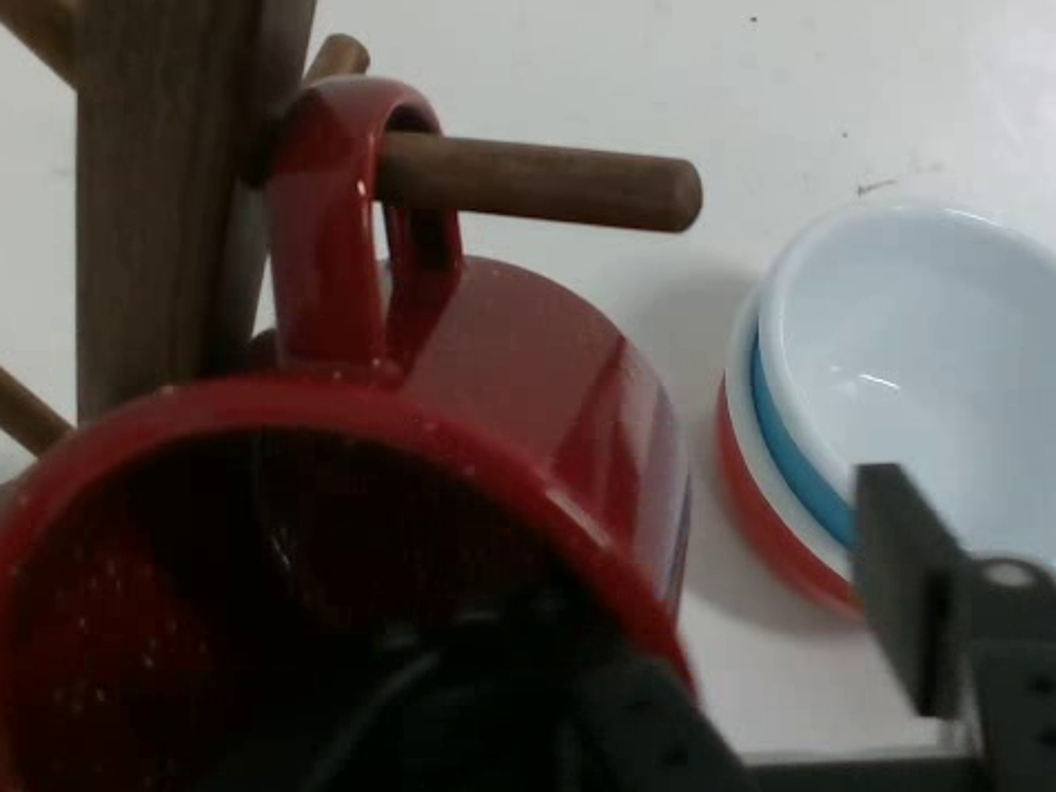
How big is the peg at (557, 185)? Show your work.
Physical size ≈ 4.3 cm
Endpoints: (380, 168), (703, 199)
Size in the image = √((703 − 380)² + (199 − 168)²) = 324 px
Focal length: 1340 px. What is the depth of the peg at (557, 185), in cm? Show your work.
Distance = focal length × physical size / size in the image = 1340 × 4.3 / 324 = 17.8 cm
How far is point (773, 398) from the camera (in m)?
0.414
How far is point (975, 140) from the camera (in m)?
0.639
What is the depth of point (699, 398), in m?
0.518
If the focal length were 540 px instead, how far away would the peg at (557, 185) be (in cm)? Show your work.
Distance = focal length × physical size / size in the image = 540 × 4.3 / 324 = 7.2 cm
